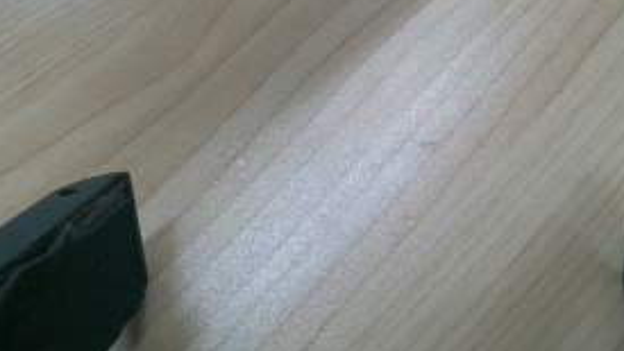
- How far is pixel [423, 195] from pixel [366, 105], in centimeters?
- Close to 2.5 cm.
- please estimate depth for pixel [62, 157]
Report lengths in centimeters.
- About 11.2 cm.
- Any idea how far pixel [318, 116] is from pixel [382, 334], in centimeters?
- ~5.0 cm
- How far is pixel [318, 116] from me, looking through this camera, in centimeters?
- It's about 11.3 cm away.
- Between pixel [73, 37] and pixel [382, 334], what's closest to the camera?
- The closer one is pixel [382, 334].
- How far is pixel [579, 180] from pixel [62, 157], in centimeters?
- They're about 11.3 cm apart.
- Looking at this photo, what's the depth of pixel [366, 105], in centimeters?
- Approximately 11.3 cm.
